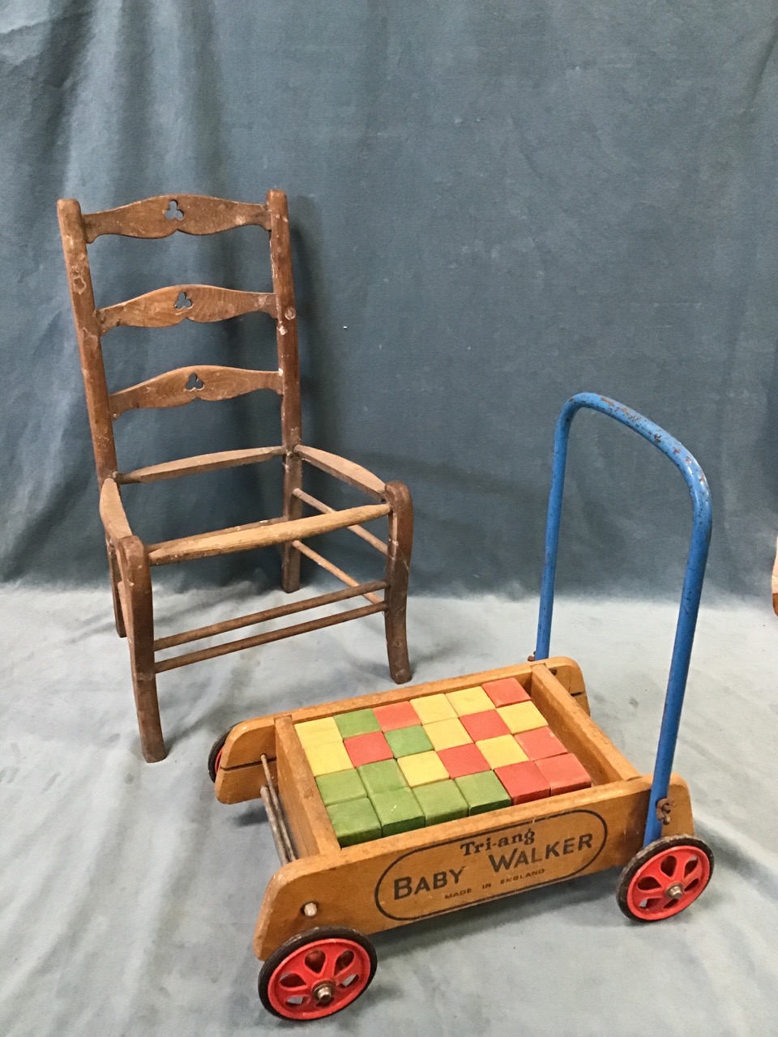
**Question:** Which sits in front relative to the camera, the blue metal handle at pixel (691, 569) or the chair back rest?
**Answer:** the blue metal handle

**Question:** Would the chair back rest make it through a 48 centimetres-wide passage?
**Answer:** yes

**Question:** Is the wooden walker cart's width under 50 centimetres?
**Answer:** yes

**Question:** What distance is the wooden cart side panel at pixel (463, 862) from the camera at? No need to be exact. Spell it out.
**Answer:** one hundred ten centimetres

